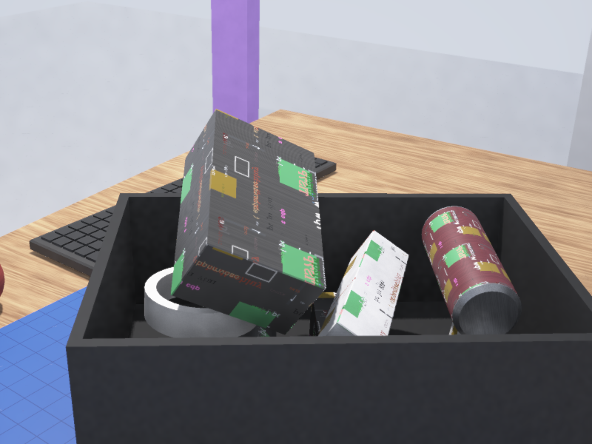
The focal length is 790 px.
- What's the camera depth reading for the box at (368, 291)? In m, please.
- 0.639 m
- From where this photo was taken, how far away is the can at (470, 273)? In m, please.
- 0.609 m
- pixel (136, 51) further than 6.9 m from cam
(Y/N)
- N
